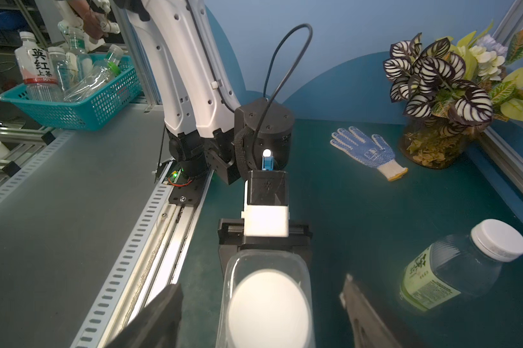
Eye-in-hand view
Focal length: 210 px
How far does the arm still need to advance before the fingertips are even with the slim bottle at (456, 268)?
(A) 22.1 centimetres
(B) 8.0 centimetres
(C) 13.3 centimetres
(C) 13.3 centimetres

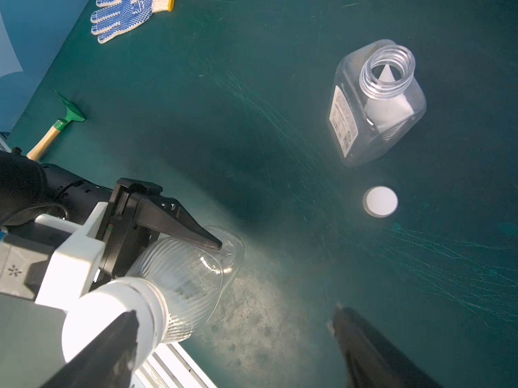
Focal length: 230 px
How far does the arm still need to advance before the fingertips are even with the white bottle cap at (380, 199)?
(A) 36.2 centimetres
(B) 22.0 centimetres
(B) 22.0 centimetres

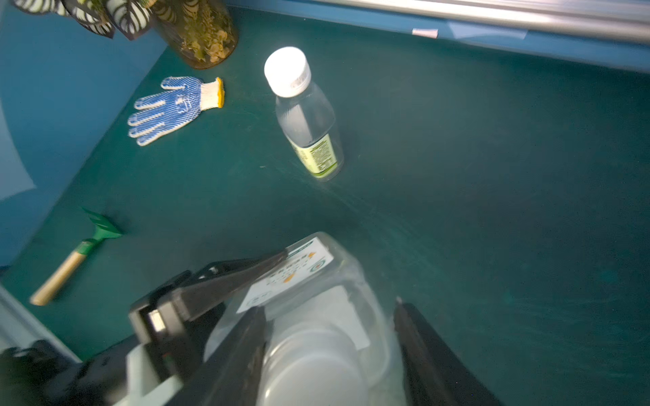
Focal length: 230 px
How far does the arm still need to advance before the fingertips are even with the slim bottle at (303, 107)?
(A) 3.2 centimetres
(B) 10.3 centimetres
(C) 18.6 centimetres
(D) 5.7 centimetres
(C) 18.6 centimetres

